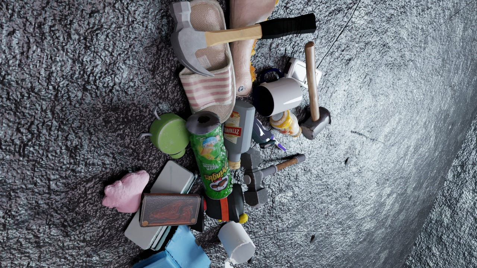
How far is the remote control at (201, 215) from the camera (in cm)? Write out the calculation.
Opposite edges: (202, 196), (191, 229)
True size across the view ≈ 8.6 cm
Size in the image = √((202 - 191)² + (229 - 196)²) = 35 px
Focal length ≈ 340 px
Distance = focal length · true size / size in the image = 340 · 8.6 / 35 = 83.5 cm
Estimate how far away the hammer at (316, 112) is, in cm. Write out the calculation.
Opposite edges: (313, 42), (307, 138)
True size across the view ≈ 26.2 cm
Size in the image = √((313 - 307)² + (138 - 42)²) = 96 px
Distance = focal length · true size / size in the image = 340 · 26.2 / 96 = 92.8 cm
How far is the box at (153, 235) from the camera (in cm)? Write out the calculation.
Opposite edges: (180, 165), (139, 246)
True size across the view ≈ 21.1 cm
Size in the image = √((180 - 139)² + (246 - 165)²) = 91 px
Distance = focal length · true size / size in the image = 340 · 21.1 / 91 = 78.8 cm
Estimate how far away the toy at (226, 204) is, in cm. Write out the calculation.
Opposite edges: (204, 199), (243, 199)
True size across the view ≈ 9.9 cm
Size in the image = 243 - 204 = 39 px
Distance = focal length · true size / size in the image = 340 · 9.9 / 39 = 86.3 cm
